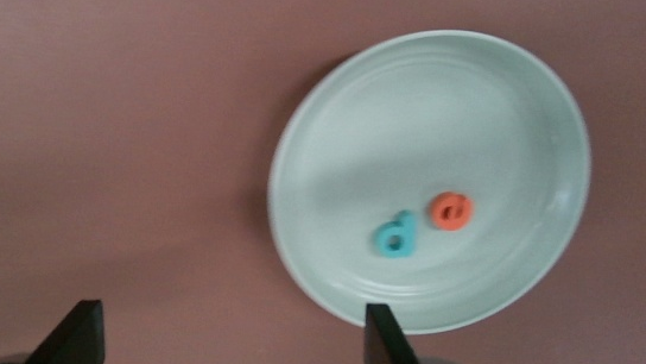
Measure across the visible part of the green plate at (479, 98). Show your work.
Real span ≈ 19.8 cm
Opposite edges: (274, 153), (583, 208)
Span in the image = √((583 − 274)² + (208 − 153)²) = 314 px
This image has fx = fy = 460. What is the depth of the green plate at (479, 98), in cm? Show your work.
Distance from the camera = focal length × real span ÷ span in the image = 460 × 19.8 ÷ 314 = 29.0 cm
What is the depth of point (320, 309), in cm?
32.8
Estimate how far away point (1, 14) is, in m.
0.27
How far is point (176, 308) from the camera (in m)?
0.32
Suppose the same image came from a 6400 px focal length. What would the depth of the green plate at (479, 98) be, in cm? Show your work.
Distance from the camera = focal length × real span ÷ span in the image = 6400 × 19.8 ÷ 314 = 403.6 cm
